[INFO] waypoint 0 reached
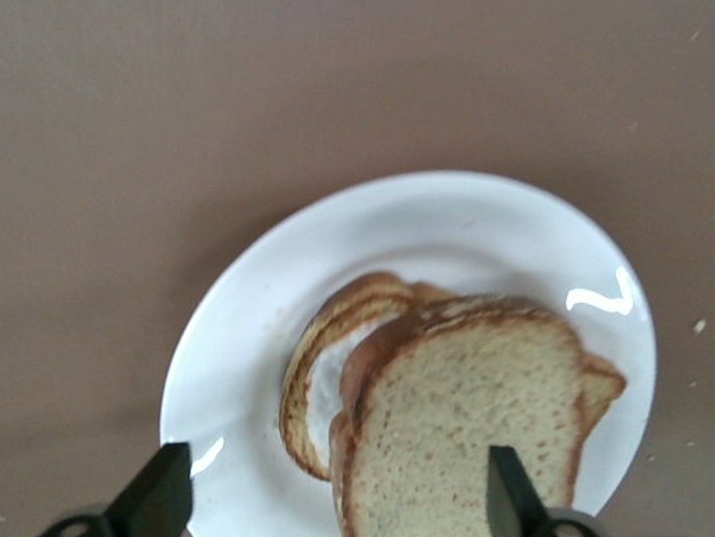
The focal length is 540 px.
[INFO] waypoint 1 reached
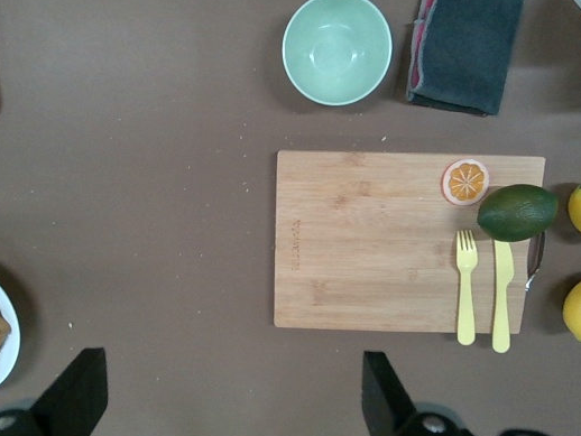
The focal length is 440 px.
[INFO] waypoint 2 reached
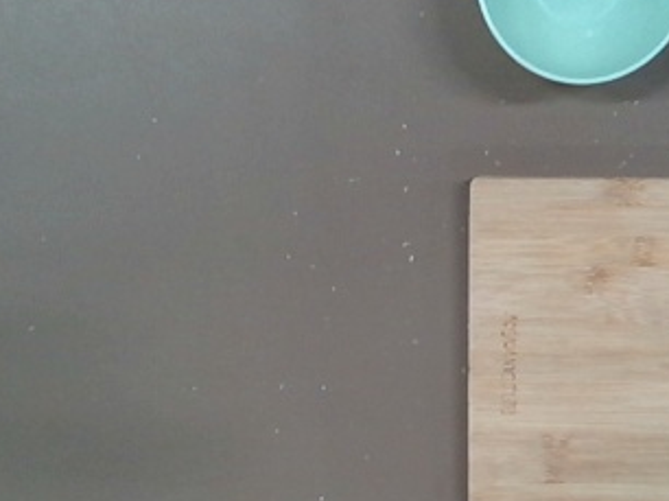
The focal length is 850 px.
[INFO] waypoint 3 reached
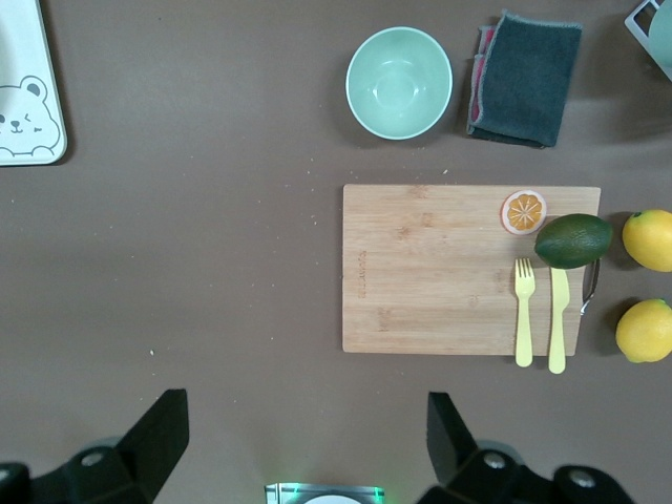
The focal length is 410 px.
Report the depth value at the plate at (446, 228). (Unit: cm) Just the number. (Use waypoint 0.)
21.7
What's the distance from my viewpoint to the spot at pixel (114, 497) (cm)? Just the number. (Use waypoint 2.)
62.5
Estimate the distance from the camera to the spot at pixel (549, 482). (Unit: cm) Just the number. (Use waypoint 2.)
54.8
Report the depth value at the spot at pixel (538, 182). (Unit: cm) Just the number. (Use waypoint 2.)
51.9
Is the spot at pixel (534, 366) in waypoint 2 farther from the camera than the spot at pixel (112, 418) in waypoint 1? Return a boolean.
False
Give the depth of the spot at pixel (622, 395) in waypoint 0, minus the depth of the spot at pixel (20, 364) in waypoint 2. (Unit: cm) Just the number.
-36.9
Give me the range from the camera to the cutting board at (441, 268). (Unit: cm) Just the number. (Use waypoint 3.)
54.7
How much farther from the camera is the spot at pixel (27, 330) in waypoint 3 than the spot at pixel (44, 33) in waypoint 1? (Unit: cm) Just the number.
9.7
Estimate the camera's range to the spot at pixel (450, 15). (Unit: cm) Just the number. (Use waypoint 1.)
49.6
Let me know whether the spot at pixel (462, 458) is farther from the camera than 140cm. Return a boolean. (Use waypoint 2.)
False
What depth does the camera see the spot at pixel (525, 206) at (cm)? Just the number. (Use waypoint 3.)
51.7
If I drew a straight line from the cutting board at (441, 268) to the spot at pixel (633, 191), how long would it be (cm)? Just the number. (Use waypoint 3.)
26.7
